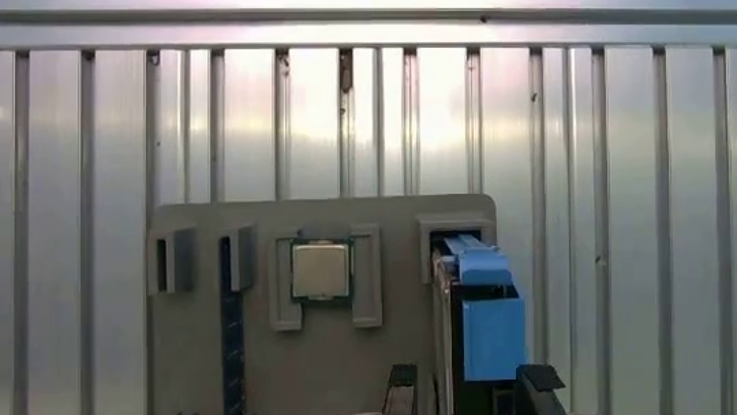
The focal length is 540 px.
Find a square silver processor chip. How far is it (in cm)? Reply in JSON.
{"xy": [321, 272], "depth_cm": 31.3}
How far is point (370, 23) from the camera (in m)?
0.34
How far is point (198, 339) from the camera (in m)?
0.32
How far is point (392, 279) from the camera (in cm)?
32.5
